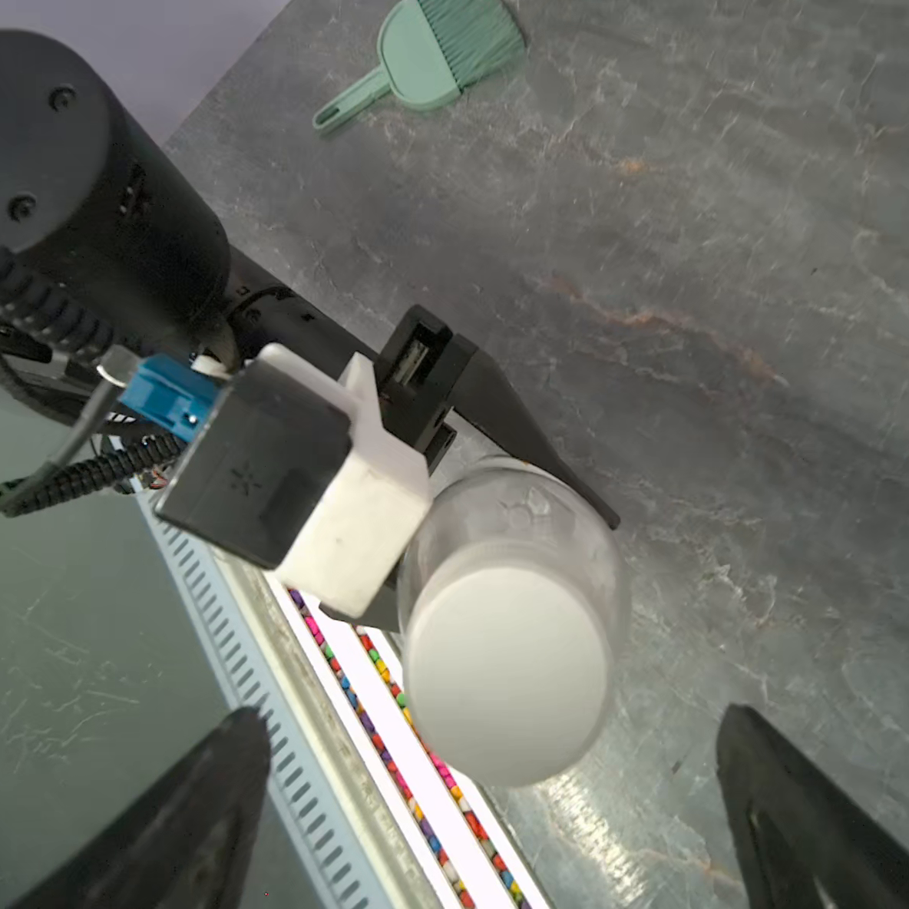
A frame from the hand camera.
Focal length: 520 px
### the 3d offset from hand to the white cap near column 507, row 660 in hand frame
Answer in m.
Right by 0.003 m, up by 0.015 m, forward by 0.004 m.

